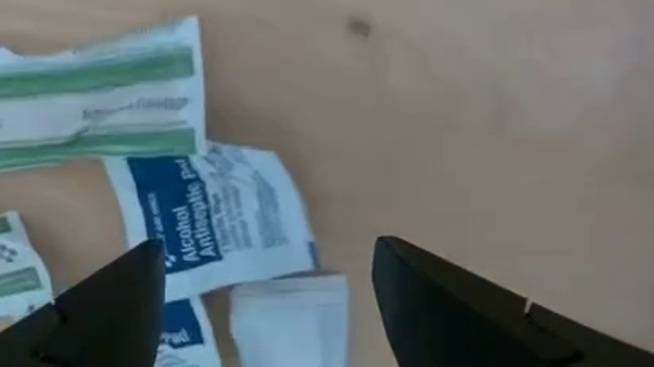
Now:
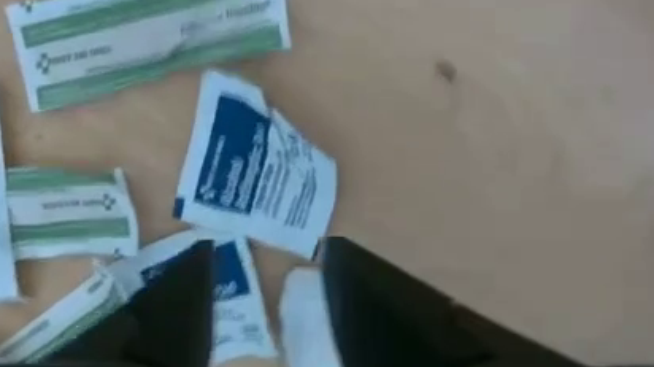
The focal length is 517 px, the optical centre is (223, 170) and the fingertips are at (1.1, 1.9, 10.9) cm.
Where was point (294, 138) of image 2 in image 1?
[216, 151]
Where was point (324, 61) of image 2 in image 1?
[231, 45]
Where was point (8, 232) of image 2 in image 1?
out of view
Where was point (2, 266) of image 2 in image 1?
out of view
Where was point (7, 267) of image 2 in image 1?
out of view
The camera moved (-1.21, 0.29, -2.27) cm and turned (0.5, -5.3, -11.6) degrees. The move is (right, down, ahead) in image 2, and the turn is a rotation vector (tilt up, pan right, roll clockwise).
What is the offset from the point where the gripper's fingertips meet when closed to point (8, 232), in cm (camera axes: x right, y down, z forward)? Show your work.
Same point in image 1: out of view, so can't triangulate
Depth by eye ≈ 17.9 cm
Right of the camera = (x - centre x) * depth / focal length = (8 - 223) * 17.9 / 517 = -7.4 cm
Down from the camera = (y - centre y) * depth / focal length = (232 - 170) * 17.9 / 517 = 2.1 cm
From the fingertips = (right, down, depth) - fingertips = (-7.4, 2.1, 17.9) - (1.1, 1.9, 10.9) = (-8.5, 0.2, 7.0) cm
Would the fingertips close on that exact spot? no
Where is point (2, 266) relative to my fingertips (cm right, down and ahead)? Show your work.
Same point in image 1: out of view, so can't triangulate
Depth by eye ≈ 18.3 cm
Right of the camera = (x - centre x) * depth / focal length = (2 - 223) * 18.3 / 517 = -7.8 cm
Down from the camera = (y - centre y) * depth / focal length = (266 - 170) * 18.3 / 517 = 3.4 cm
From the fingertips = (right, down, depth) - fingertips = (-7.8, 3.4, 18.3) - (1.1, 1.9, 10.9) = (-8.9, 1.5, 7.4) cm
Would the fingertips close on that exact spot? no
